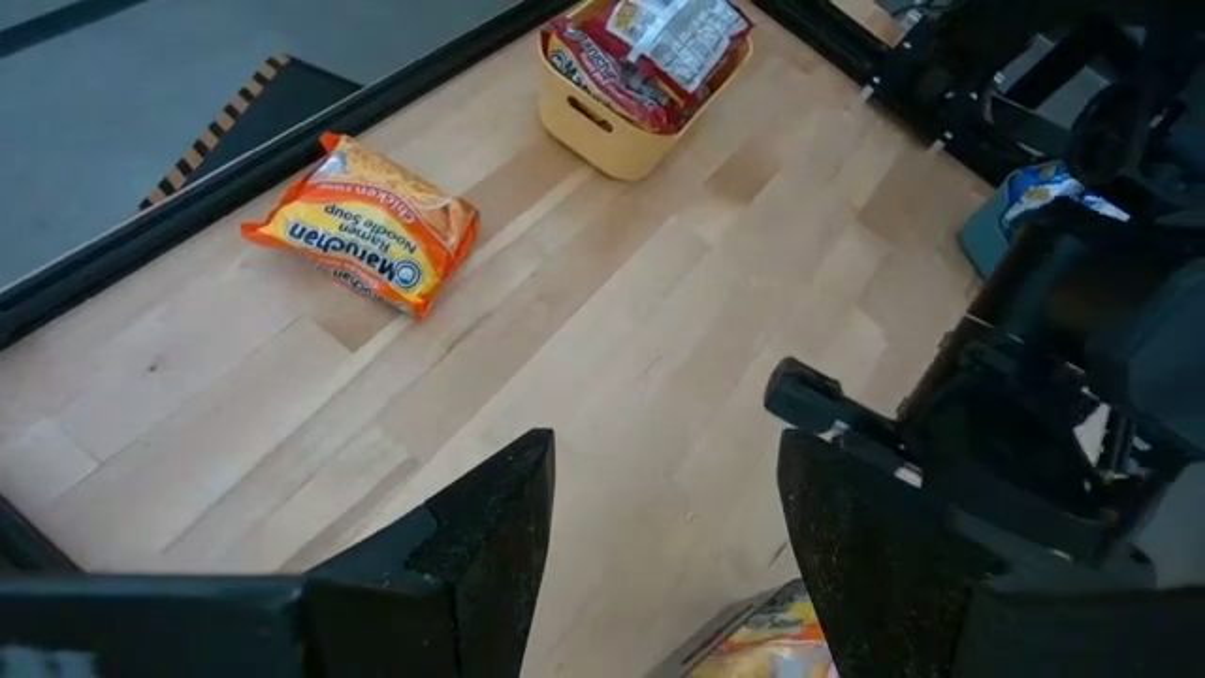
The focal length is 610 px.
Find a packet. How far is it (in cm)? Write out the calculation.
Pixel: (383, 228)
Opposite edges: (293, 185), (451, 273)
Apparent span = √((451 − 293)² + (273 − 185)²) = 181 px
True span ≈ 12.6 cm
Distance = focal length × true span ÷ apparent span = 610 × 12.6 ÷ 181 = 42.5 cm
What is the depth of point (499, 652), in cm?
7.4
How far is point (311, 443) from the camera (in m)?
0.402
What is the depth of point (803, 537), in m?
0.094
